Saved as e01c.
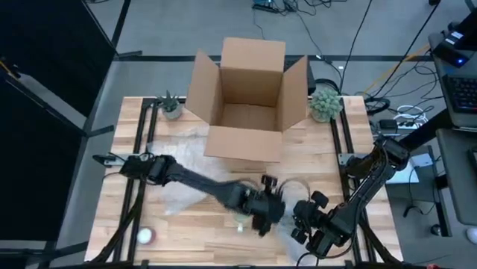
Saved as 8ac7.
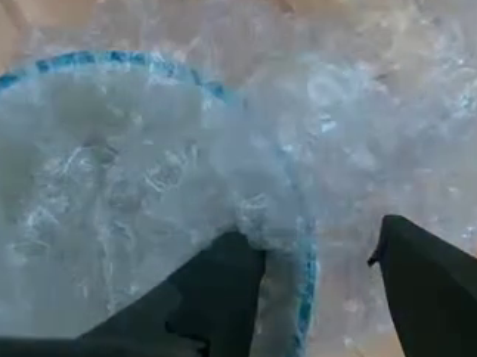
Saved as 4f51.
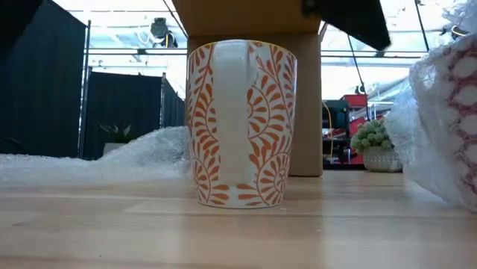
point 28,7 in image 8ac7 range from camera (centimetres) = 22
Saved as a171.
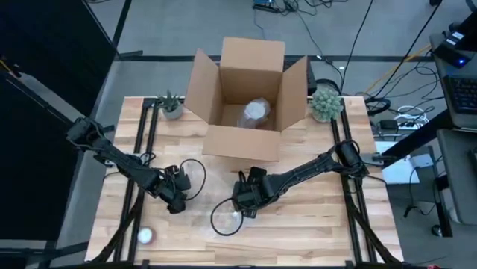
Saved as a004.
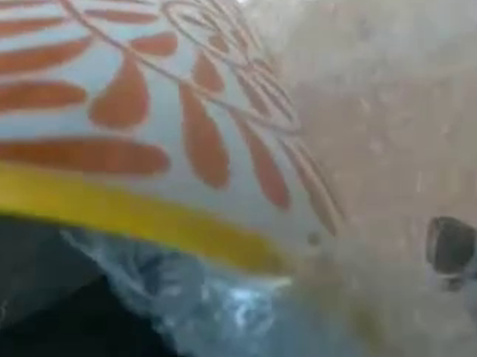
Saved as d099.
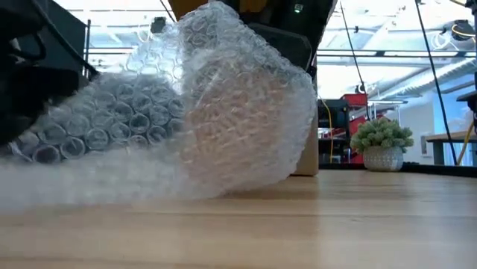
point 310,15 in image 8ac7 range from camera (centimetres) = 19
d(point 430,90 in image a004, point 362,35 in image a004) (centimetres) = 3
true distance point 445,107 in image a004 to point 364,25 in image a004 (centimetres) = 4
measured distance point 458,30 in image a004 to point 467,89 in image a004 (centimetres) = 2
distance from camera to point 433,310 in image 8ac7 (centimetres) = 8
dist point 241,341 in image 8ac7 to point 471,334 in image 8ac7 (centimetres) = 4
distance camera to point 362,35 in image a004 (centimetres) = 16
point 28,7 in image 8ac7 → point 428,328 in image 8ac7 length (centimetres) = 21
